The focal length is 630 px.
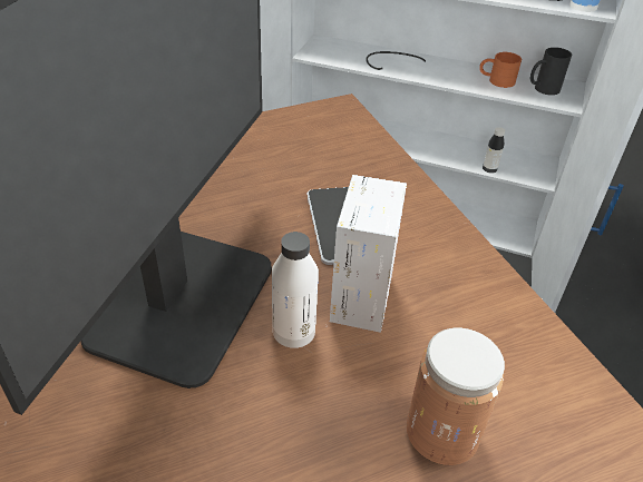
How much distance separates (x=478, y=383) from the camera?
1.846 feet

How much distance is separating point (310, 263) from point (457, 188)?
5.678 ft

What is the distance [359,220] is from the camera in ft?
2.21

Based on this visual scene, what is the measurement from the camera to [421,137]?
7.094 ft

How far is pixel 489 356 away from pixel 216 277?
0.36 metres

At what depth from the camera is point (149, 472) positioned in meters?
0.62

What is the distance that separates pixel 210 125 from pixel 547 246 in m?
1.45

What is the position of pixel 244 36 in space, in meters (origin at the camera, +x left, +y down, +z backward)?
(0.093, -0.247, -0.747)

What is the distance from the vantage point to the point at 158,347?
2.365 feet

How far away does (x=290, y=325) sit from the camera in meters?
0.72

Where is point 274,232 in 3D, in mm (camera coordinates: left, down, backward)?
(66, -13, -888)

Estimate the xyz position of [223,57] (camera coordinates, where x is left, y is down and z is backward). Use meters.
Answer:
(0.112, -0.210, -0.705)

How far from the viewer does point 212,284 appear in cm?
79.6

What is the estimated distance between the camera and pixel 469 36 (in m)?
1.94

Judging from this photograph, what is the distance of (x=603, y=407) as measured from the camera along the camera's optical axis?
70.7 centimetres
